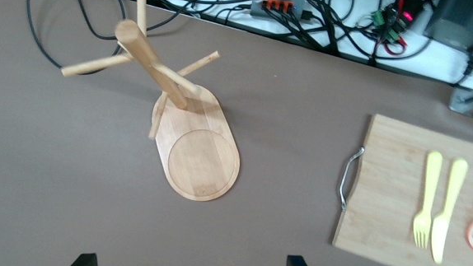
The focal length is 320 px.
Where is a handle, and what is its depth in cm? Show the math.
Location: (433, 163)
Edges: (430, 211), (435, 151)
Apparent size = sqrt((435 - 430)**2 + (211 - 151)**2) = 60 px
Actual size ~ 9.9 cm
Distance = focal length * actual size / apparent size = 320 * 9.9 / 60 = 52.8 cm
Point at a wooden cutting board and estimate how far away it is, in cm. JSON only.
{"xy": [375, 227], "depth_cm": 52.9}
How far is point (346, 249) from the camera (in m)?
0.53
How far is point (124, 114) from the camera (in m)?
0.60
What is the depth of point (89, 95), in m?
0.62
